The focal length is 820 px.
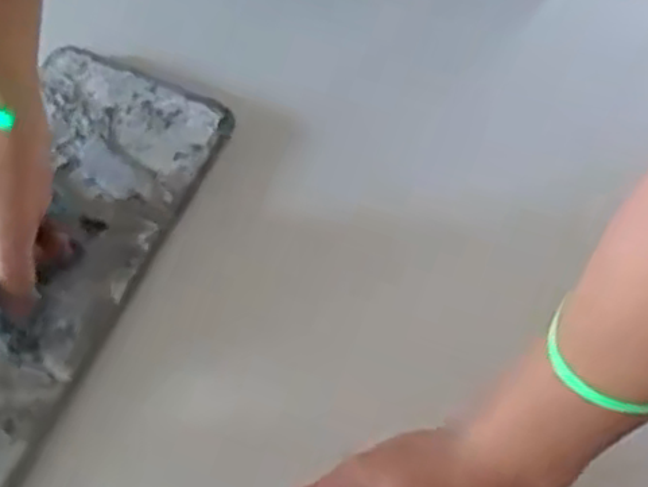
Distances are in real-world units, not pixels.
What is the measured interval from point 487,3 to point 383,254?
0.982 feet

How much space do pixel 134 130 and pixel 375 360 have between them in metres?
0.55

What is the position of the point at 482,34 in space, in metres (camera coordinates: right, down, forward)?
(0.166, -0.231, 1.029)

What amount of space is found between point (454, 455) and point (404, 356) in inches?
22.16

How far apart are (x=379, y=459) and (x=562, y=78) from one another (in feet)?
2.34

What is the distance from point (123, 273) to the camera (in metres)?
0.49

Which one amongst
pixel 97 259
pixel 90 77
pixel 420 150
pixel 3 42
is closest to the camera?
pixel 3 42

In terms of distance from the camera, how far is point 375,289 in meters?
1.03

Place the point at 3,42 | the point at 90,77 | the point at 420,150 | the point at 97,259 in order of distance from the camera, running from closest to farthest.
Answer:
the point at 3,42 < the point at 97,259 < the point at 90,77 < the point at 420,150

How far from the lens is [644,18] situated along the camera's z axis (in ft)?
3.42

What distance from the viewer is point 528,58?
1.06 metres

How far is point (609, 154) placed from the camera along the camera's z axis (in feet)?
3.43

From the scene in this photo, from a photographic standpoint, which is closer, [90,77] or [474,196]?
[90,77]

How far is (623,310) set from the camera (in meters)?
0.35

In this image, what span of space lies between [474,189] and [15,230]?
747 millimetres

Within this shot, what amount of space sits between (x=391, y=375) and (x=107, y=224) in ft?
1.84

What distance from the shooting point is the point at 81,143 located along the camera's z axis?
0.53m

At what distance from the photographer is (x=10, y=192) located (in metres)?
0.40

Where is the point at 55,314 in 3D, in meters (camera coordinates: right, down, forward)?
(-0.156, 0.041, 0.457)

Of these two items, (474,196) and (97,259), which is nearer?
(97,259)

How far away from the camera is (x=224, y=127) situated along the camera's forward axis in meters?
0.56

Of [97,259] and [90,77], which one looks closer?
[97,259]

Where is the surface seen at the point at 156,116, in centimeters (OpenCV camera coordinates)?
(-11.3, -8.5, 54.9)
